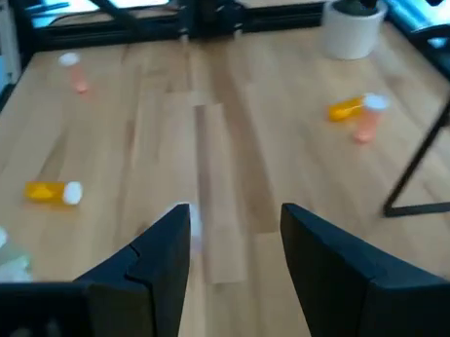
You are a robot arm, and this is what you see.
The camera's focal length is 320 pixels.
Prompt: Is the pink bottle at <364, 131> located at the right of the gripper, in this picture?
Response: Yes.

Prompt: 0.76 meters forward along the gripper axis — would that still leave it short of the pink bottle at <364, 131>?
Response: No.

